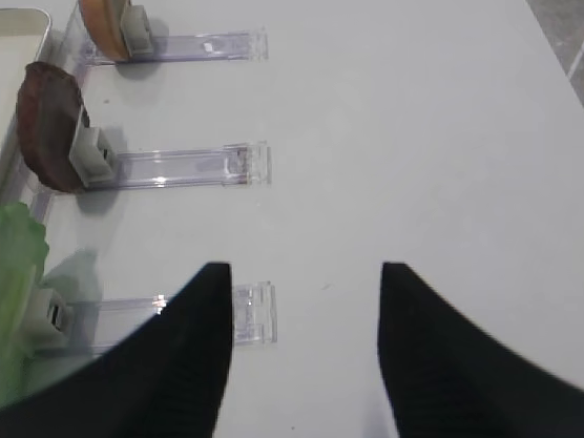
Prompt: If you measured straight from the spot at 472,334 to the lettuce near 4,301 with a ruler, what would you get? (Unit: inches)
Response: About 10.7 in apart.

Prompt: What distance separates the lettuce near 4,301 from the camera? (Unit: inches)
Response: It's roughly 11.2 in from the lens.

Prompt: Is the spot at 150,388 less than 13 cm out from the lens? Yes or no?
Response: Yes

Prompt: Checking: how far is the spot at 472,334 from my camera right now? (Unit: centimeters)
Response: The depth is 8.6 cm.

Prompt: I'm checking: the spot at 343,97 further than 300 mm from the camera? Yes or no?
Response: Yes

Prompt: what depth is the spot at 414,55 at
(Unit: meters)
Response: Its depth is about 0.478 m.

